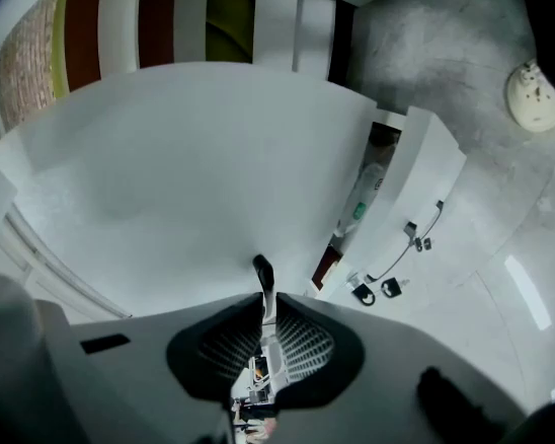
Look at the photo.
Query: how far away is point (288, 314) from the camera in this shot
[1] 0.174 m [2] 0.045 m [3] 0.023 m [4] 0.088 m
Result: 4
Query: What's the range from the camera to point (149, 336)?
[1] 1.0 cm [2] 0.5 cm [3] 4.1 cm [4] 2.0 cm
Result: 3
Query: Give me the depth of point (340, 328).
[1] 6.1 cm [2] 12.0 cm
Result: 1
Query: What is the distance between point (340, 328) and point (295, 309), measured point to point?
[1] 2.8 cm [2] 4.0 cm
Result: 1
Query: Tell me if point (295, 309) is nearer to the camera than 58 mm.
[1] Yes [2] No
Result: 2
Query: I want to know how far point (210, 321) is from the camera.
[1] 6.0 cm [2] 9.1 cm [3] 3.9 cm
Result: 1
